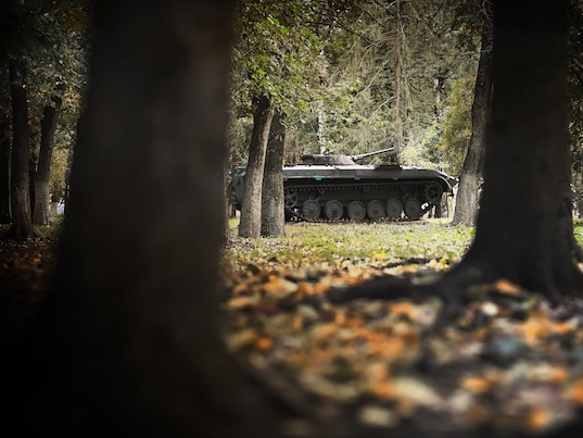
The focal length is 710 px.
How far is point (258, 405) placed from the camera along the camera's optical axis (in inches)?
132

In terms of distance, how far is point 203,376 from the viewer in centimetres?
333

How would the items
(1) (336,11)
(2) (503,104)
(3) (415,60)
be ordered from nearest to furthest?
(2) (503,104)
(1) (336,11)
(3) (415,60)

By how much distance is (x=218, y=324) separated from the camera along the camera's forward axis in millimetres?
3652

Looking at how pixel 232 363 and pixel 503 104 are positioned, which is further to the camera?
pixel 503 104

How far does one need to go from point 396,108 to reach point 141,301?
19.8 m

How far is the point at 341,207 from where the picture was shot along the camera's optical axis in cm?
3088

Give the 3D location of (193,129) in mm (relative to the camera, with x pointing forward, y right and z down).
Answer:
(3537, -486, -443)

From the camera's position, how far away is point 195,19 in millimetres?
3547

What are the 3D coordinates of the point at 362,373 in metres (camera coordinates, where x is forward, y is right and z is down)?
(3.91, 0.39, 0.85)

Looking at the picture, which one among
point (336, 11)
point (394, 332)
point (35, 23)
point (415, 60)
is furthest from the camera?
point (415, 60)

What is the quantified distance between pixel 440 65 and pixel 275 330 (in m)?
30.5

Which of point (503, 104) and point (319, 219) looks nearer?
point (503, 104)

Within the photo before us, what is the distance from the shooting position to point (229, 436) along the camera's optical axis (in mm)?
3132

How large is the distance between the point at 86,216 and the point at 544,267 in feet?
13.0

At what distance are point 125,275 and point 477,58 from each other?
23.2 metres

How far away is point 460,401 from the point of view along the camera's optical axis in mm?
3702

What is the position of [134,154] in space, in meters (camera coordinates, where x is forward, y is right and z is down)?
(3.47, -0.77, -0.31)

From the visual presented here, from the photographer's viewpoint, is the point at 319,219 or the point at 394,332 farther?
the point at 319,219

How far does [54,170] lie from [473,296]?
145ft

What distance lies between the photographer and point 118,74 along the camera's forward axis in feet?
11.6

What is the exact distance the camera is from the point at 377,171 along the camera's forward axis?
30301 millimetres

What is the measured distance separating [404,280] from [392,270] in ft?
7.28
